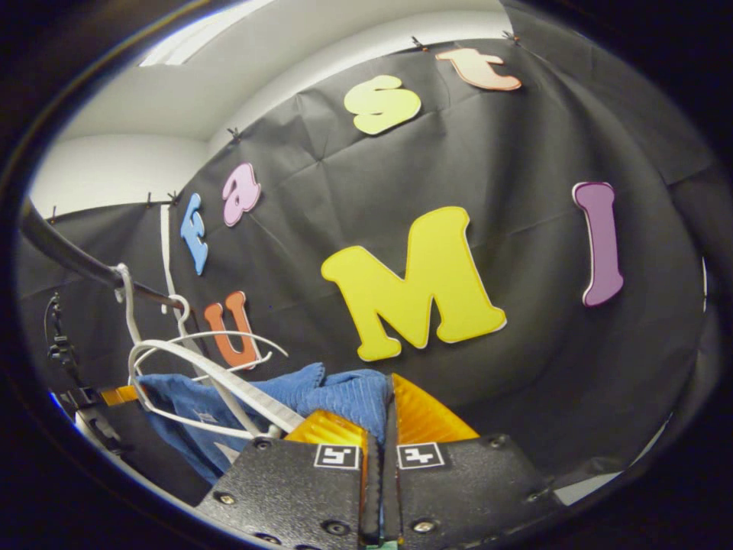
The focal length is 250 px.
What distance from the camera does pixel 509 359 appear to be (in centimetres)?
40.5

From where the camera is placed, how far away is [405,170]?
19.98 inches

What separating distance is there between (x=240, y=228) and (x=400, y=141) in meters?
0.569

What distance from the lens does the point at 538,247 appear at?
384 millimetres

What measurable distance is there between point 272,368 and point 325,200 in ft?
1.841

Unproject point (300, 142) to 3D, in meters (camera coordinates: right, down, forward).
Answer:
(-0.210, -0.467, 0.640)

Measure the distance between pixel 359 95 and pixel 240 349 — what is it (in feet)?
3.278

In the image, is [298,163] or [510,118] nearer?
[510,118]

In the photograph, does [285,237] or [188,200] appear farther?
[188,200]

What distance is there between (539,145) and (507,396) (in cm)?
63.4

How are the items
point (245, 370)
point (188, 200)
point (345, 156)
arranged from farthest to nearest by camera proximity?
point (188, 200) > point (245, 370) > point (345, 156)

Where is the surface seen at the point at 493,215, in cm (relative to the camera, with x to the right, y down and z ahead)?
(24.8, -13.6, 42.2)

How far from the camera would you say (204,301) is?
2.640 ft

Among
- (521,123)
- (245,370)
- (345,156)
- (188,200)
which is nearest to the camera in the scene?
(521,123)

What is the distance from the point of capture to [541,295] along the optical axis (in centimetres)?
38.2

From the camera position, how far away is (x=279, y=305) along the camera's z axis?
0.639 metres

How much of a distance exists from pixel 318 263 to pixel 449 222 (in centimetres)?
32.1

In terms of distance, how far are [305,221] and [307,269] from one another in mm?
145

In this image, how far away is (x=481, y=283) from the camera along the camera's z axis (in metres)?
0.431

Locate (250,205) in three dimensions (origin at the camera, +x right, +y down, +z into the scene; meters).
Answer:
(-0.382, -0.259, 0.707)

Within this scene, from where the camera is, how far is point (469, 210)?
0.443 metres

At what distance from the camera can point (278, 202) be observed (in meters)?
0.662

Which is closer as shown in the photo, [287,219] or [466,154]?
[466,154]
